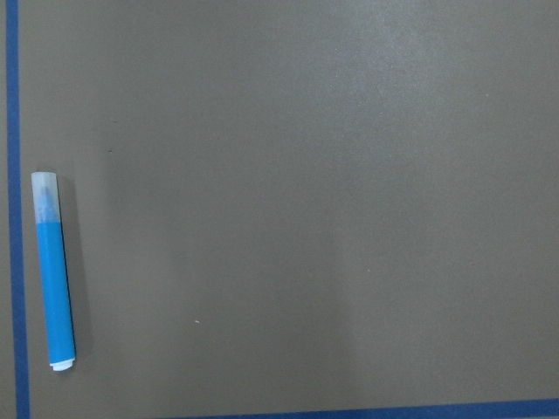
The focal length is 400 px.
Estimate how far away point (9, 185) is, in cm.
29.1
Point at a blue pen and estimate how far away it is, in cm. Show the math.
Pixel: (44, 181)
Edges: (44, 172), (63, 369)
Apparent size = sqrt((63 - 44)^2 + (369 - 172)^2) = 198 px
Physical size ≈ 13.2 cm
Depth = focal length * physical size / apparent size = 400 * 13.2 / 198 = 26.7 cm
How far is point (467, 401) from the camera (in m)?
0.24
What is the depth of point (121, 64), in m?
0.29
